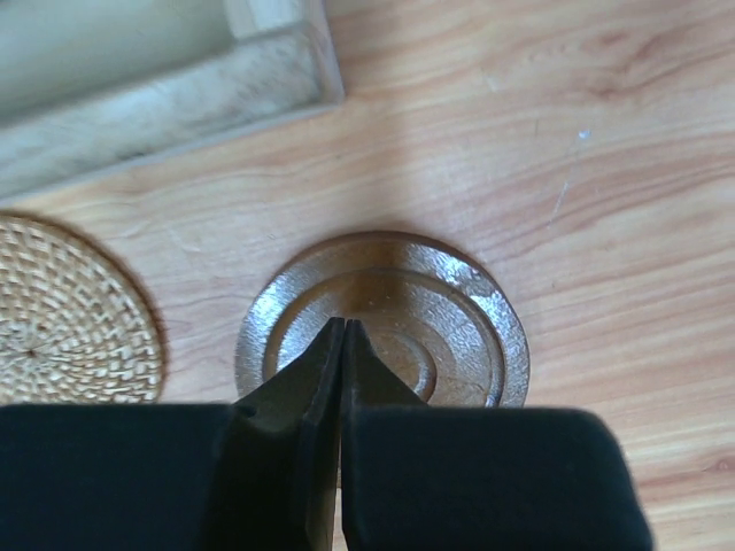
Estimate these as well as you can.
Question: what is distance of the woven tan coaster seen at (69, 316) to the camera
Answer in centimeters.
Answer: Roughly 16.9 cm.

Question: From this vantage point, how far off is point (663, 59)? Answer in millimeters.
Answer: 136 mm, roughly.

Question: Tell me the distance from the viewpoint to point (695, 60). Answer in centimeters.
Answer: That's 13.5 cm.

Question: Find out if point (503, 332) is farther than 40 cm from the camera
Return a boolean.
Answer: False

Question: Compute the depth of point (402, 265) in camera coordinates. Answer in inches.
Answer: Depth: 6.1 in.

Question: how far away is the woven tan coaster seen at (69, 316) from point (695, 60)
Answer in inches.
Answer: It comes to 9.1 in.

